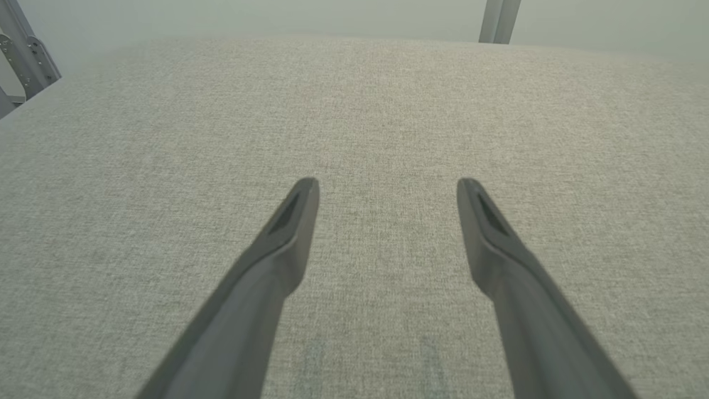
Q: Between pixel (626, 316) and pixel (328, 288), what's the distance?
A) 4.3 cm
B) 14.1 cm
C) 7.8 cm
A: B) 14.1 cm
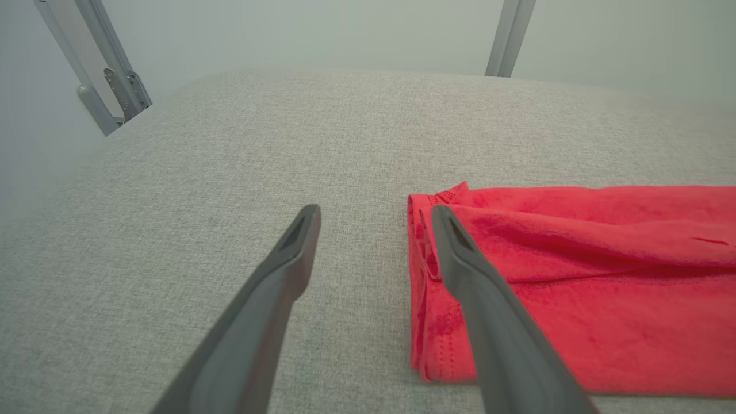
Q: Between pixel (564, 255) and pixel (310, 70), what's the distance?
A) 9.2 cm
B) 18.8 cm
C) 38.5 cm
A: C) 38.5 cm
